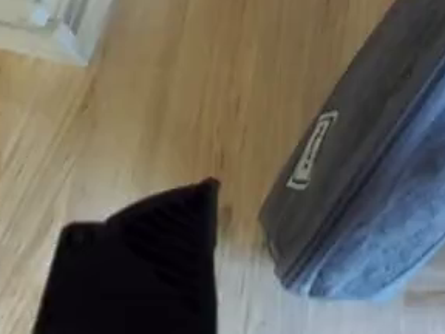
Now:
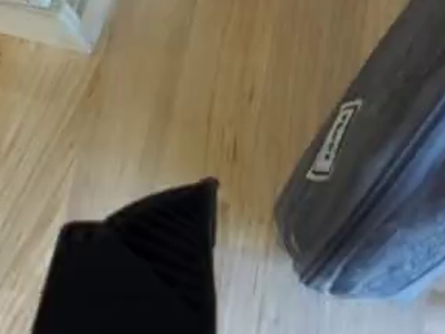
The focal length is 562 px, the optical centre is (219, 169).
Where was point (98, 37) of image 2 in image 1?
[93, 51]
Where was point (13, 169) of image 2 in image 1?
[12, 180]
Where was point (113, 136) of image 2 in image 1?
[107, 148]
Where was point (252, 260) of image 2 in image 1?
[239, 264]
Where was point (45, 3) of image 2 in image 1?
[42, 23]
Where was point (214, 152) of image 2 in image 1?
[202, 161]
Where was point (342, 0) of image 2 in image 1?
[323, 14]
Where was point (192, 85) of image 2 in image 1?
[181, 98]
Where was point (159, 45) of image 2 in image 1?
[150, 60]
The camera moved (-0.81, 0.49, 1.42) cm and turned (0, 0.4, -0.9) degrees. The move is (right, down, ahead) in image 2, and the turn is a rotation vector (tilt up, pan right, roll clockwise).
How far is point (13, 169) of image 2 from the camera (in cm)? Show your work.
Match in image 1: (12, 180)
Lens distortion: small
Corrected for the turn = (12, 180) rotated by (0, -0.4, 0.9) degrees = (7, 177)
Shift in y = 177 - 169 = 8 px, too small to triangulate
Estimated depth ≈ 31.0 cm
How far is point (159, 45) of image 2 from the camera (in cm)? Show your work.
Match in image 1: (150, 60)
Lens distortion: small
Corrected for the turn = (150, 60) rotated by (0, -0.4, 0.9) degrees = (148, 59)
Shift in y = 59 - 45 = 14 px
Pixels from centre = 59 - 169 = -110 px
Depth = (focal length * move down - pixels from centre * move ahead) / shift = (562 * 0.49 - (-110) * 1.42) / 14 = (275.38 - (-156.2)) / 14 = 431.58 / 14 = 30.8 cm
